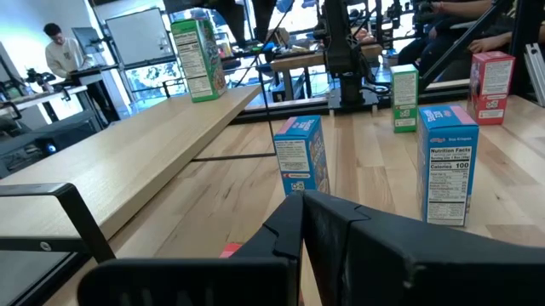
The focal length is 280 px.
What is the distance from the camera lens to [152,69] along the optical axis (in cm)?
382.2

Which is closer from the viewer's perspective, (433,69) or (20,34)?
(433,69)

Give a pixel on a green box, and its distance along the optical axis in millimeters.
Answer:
(196,48), 419 millimeters

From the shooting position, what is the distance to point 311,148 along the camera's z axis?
0.32 m

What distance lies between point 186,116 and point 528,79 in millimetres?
720

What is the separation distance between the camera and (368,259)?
48 millimetres

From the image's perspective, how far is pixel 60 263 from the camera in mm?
366

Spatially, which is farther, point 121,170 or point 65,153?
point 65,153

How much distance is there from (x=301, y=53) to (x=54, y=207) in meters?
2.01

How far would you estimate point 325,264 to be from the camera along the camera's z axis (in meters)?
0.07

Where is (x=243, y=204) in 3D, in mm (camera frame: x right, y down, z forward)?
(-48, 76, 431)

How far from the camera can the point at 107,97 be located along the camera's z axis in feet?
12.54

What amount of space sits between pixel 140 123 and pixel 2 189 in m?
0.25

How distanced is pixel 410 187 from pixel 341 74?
0.40 metres

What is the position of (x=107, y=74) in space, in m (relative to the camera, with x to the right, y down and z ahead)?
(-2.409, -1.174, 3.934)

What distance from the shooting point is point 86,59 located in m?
3.55

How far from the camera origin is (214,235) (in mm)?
378
